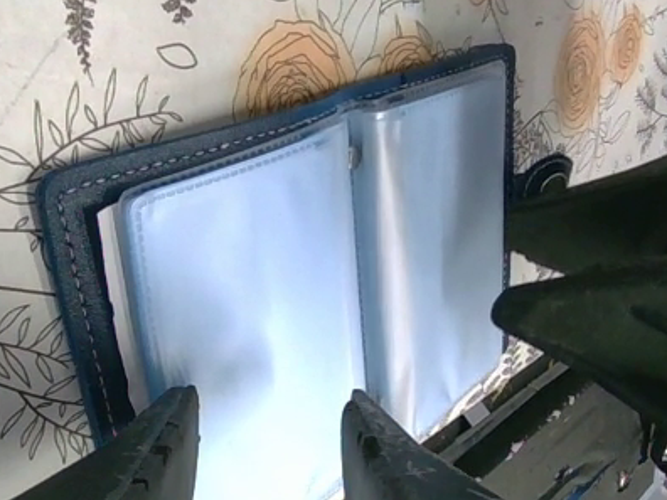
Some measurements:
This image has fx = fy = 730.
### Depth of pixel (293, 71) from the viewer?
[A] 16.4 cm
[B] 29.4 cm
A

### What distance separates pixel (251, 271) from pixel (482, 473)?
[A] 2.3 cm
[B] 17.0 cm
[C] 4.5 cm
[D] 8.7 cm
B

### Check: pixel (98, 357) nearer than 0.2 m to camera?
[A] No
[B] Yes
B

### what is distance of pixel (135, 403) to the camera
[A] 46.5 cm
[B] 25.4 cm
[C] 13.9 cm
C

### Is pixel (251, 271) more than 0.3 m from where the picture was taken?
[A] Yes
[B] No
B

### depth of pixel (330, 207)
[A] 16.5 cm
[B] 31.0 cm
A

